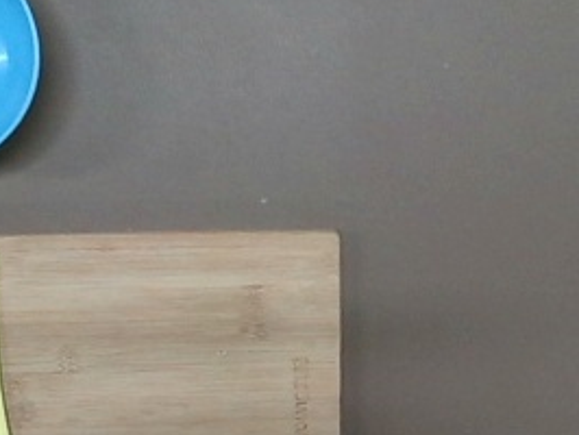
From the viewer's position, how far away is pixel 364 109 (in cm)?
56.2

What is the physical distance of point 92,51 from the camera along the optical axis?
21.56 inches

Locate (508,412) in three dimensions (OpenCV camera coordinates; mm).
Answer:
(153, 136, 583)

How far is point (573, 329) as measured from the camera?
1.908ft

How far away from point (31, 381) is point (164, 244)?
127 millimetres

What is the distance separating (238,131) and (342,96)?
0.072 meters

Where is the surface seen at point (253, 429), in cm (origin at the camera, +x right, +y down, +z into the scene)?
(-2.4, 14.3, 55.7)

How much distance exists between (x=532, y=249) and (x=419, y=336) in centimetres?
9.7

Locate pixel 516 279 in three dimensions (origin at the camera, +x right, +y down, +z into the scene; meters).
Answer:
(0.155, 0.043, 0.576)

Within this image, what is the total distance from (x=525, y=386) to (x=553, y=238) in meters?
0.104

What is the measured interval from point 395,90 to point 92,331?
25.3cm

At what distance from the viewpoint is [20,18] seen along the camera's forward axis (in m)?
0.504

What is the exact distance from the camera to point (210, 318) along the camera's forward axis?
1.805 feet

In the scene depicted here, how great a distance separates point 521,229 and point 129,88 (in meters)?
0.276

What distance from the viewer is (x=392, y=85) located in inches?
22.12

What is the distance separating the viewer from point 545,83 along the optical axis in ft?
1.866

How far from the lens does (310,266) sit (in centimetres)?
55.2

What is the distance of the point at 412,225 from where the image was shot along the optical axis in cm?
56.9
